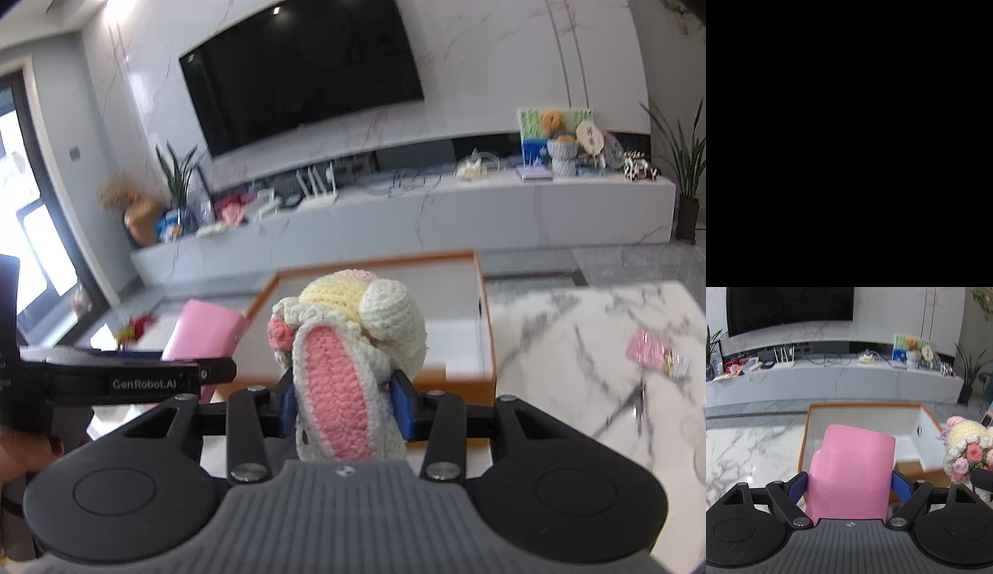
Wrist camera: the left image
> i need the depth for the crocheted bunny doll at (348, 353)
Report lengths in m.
Approx. 0.12 metres
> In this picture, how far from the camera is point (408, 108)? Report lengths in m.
Approx. 1.36 metres
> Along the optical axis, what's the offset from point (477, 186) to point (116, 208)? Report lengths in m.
Approx. 0.67 metres
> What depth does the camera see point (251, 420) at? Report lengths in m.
Approx. 0.08 metres
